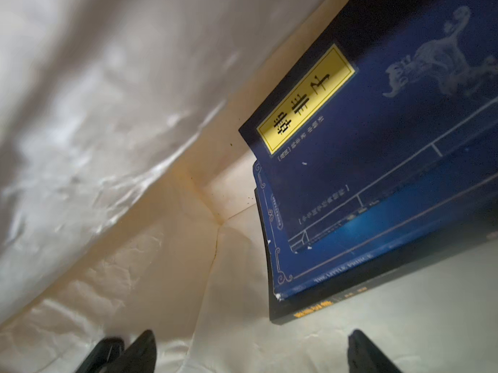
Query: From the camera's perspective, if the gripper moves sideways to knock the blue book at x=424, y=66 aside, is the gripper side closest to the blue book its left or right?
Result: right
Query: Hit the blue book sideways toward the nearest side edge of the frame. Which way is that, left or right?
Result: right
